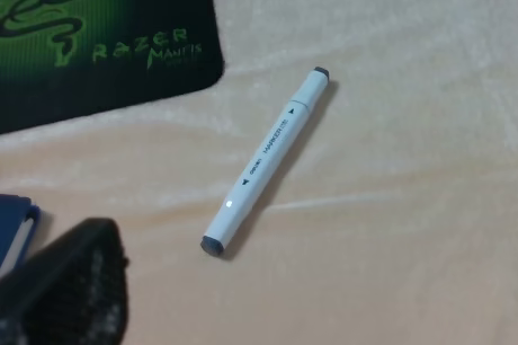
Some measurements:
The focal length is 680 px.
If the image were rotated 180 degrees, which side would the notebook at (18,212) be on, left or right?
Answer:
right
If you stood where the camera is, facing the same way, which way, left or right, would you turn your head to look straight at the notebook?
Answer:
left
